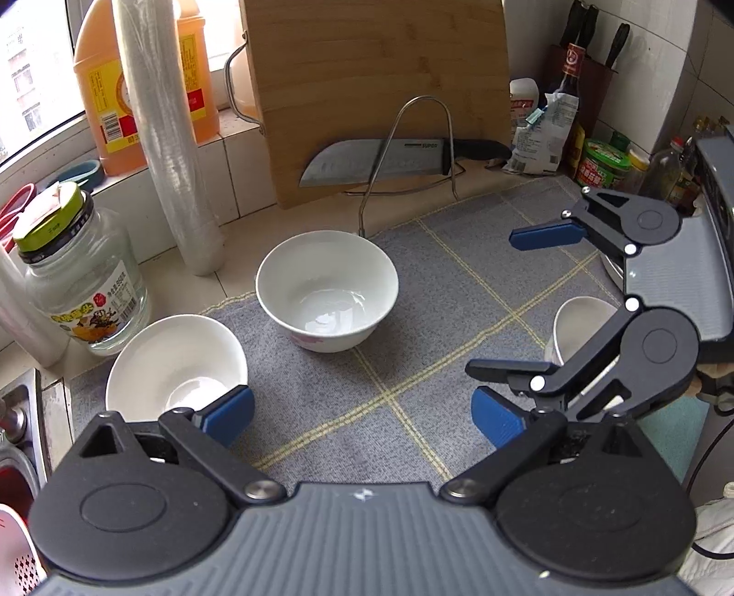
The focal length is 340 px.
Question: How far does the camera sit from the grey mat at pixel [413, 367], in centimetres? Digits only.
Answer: 27.5

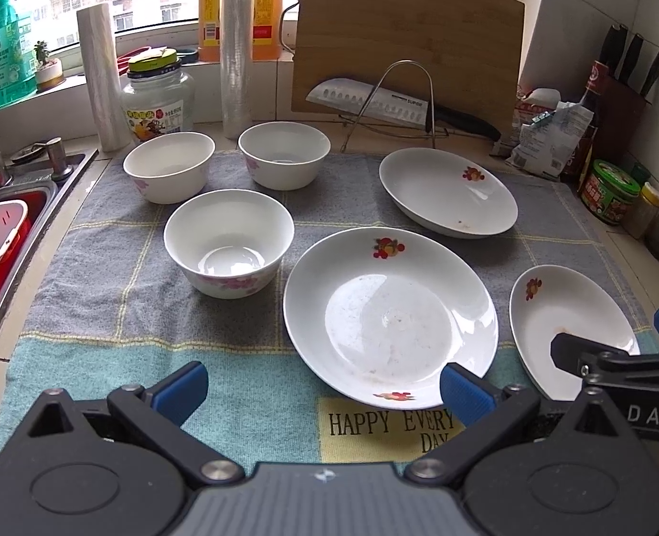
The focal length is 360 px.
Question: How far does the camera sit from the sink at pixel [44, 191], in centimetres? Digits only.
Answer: 41.0

